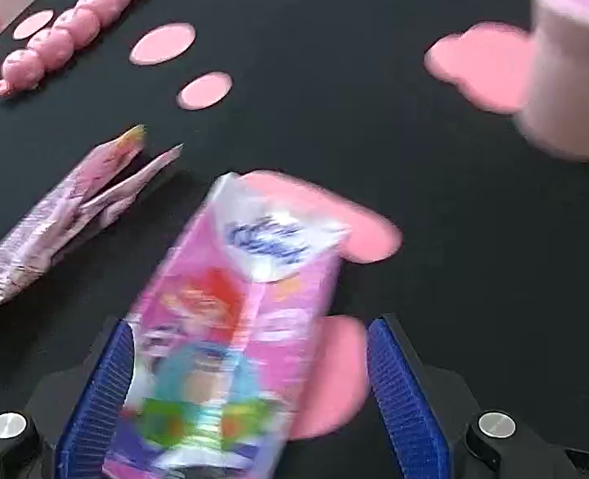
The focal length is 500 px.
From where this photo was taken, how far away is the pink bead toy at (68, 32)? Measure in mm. 293
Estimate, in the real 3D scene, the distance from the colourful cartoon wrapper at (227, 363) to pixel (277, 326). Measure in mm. 19
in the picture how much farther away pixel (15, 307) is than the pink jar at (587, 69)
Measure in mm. 26
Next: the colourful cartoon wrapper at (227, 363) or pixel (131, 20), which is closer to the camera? colourful cartoon wrapper at (227, 363)
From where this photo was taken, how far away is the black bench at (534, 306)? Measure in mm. 155
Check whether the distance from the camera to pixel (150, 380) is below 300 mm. Yes
